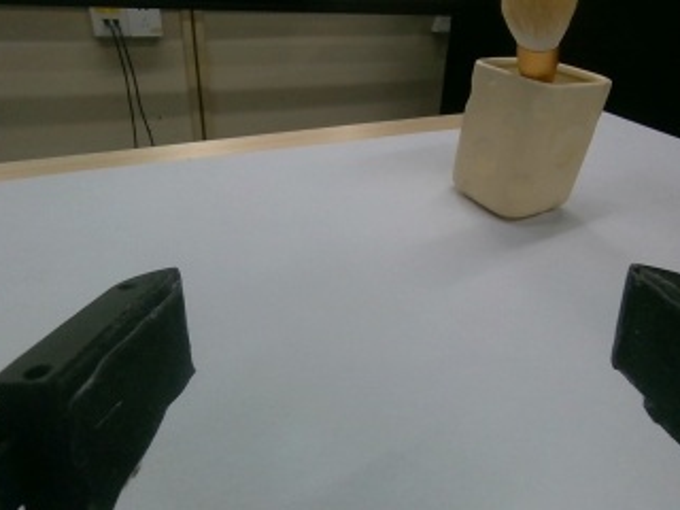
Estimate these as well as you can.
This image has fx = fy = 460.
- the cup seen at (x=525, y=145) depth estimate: 0.33m.
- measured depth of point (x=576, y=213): 0.39m.
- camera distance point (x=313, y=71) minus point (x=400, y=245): 1.27m.
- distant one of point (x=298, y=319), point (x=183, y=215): Point (x=183, y=215).
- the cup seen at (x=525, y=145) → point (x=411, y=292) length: 0.14m.
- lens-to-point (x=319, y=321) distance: 0.26m.
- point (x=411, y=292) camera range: 0.28m.
